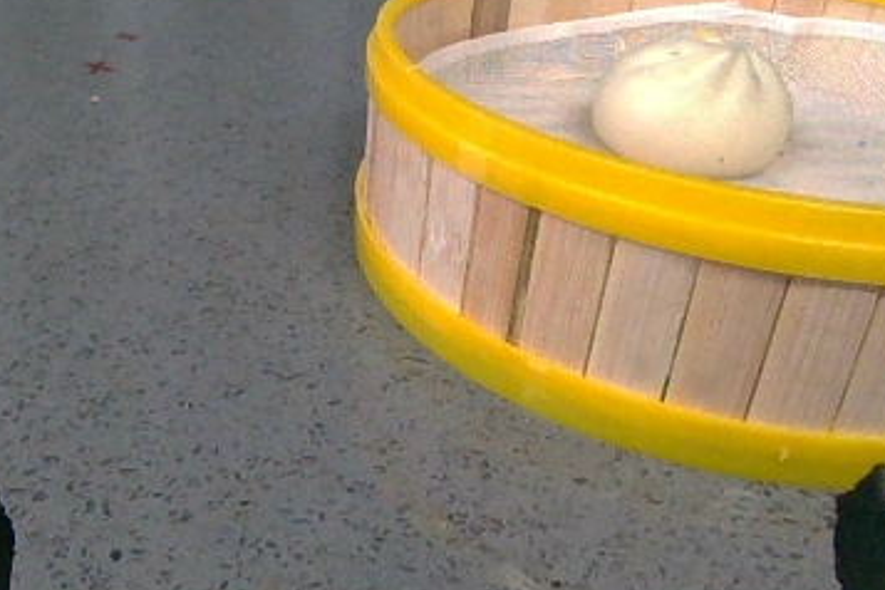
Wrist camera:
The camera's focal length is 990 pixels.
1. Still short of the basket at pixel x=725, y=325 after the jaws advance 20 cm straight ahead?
no
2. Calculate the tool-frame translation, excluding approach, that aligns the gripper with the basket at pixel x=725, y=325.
7.5 cm to the right, 3.6 cm down
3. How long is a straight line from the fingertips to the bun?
22.7 cm
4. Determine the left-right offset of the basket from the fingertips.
7.5 cm to the right
